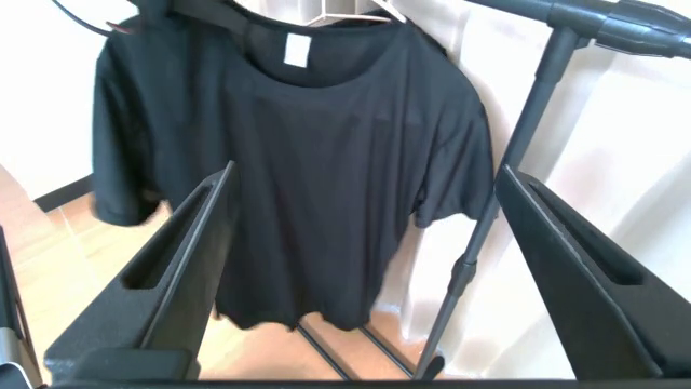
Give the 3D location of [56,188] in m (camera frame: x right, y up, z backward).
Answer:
(-1.394, 0.032, -1.673)

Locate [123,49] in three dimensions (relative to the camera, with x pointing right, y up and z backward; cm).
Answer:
(-26.0, 17.4, -40.8)

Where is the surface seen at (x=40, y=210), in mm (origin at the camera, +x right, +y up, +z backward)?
(-1445, -73, -1640)

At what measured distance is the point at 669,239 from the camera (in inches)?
19.45

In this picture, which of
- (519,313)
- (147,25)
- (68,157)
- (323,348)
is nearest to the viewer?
(147,25)

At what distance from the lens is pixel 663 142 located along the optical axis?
1.422 ft

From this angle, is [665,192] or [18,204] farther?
[18,204]

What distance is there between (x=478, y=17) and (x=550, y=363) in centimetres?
76.7

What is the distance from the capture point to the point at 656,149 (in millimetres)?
445

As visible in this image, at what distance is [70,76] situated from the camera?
4.929 ft

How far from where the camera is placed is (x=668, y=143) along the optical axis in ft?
1.410

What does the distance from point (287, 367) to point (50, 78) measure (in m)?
1.543

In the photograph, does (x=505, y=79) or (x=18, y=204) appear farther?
(x=18, y=204)

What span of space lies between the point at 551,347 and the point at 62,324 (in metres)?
1.566

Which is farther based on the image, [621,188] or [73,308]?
[73,308]

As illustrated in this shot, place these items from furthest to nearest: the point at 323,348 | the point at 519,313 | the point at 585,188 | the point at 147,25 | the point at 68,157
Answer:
1. the point at 68,157
2. the point at 323,348
3. the point at 519,313
4. the point at 585,188
5. the point at 147,25

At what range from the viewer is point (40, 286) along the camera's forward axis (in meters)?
1.352

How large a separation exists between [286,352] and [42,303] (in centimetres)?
96.4

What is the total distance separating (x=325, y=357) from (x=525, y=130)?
1069 mm

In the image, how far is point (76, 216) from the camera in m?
1.617

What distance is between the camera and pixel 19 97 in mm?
1424

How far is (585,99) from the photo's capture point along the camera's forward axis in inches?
18.45

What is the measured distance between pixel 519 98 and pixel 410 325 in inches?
34.35
